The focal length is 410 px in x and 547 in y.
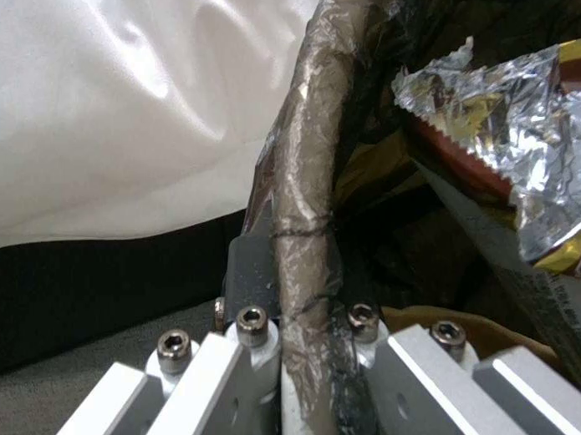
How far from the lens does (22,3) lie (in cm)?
18.6

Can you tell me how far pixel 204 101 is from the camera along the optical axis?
25.4 centimetres

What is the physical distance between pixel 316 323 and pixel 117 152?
0.584 ft

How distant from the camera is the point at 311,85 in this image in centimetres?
11.6

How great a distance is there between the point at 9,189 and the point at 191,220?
121mm

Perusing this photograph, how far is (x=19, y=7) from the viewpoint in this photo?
186 millimetres

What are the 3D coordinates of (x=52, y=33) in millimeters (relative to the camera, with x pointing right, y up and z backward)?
(-123, 71, -196)

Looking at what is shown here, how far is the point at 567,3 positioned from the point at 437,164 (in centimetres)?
8.3

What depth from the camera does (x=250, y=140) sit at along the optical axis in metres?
0.280

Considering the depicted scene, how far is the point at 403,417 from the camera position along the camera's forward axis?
0.294 feet

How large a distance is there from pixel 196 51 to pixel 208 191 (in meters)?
0.076

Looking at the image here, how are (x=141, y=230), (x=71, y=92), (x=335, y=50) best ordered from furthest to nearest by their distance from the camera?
(x=141, y=230) > (x=71, y=92) > (x=335, y=50)

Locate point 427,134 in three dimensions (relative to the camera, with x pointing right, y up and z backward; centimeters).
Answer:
(4.9, 2.3, -15.1)

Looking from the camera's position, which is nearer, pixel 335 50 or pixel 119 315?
pixel 335 50

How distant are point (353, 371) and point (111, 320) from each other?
1.098 feet

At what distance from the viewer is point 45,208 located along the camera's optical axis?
0.229m

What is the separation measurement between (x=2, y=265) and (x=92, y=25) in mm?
180

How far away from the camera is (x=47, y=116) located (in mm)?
202

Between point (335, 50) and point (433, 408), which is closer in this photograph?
point (433, 408)

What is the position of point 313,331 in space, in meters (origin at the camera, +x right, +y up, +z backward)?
(0.005, -0.021, -0.100)

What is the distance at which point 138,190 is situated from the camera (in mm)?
261

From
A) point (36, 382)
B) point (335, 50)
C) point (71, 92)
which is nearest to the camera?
point (335, 50)

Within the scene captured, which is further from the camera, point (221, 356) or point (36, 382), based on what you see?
point (36, 382)
